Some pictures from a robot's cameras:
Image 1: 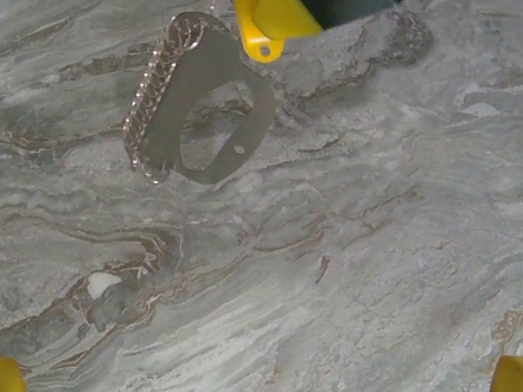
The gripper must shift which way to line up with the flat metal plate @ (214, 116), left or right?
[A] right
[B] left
[B] left
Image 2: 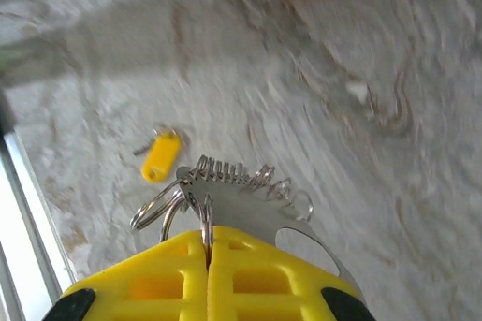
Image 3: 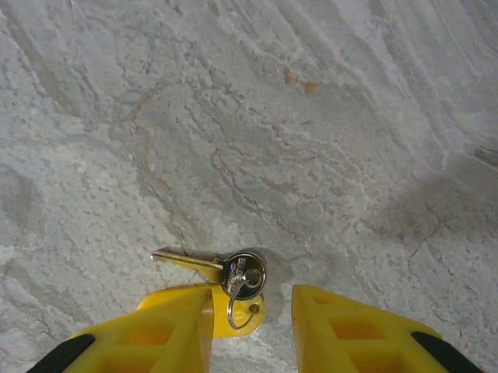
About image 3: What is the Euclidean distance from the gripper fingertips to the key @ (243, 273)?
0.7in.
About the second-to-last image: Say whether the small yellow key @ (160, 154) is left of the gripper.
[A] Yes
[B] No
[A] Yes
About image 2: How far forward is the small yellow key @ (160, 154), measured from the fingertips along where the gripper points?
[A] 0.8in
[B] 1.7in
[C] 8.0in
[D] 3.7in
[C] 8.0in
